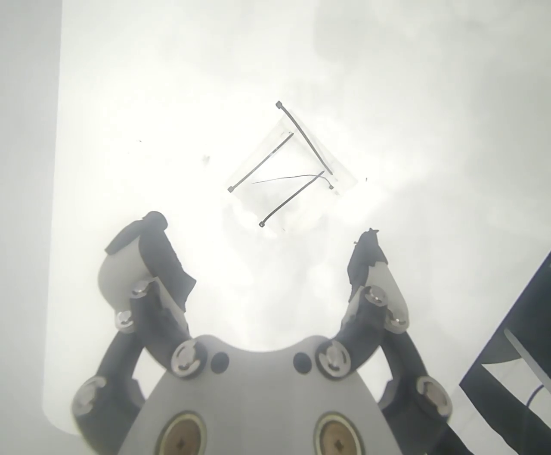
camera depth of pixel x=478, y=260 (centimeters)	23
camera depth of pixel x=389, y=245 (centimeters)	23
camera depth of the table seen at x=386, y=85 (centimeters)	20
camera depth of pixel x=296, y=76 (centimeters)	20
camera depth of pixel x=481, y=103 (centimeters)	20
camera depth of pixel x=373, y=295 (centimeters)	8
